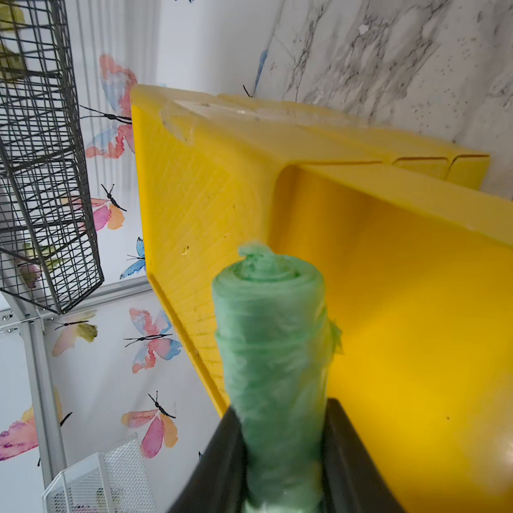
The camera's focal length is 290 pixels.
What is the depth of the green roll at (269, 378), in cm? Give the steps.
True size ≈ 3.1 cm
Edge pixels: (224, 382), (328, 374)
Apparent size = √((328 - 224)² + (382 - 374)²) = 104 px
Depth = focal length × true size / apparent size = 290 × 3.1 / 104 = 8.6 cm
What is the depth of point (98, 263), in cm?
40.9
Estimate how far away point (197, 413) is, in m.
0.65
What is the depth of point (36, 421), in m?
0.51
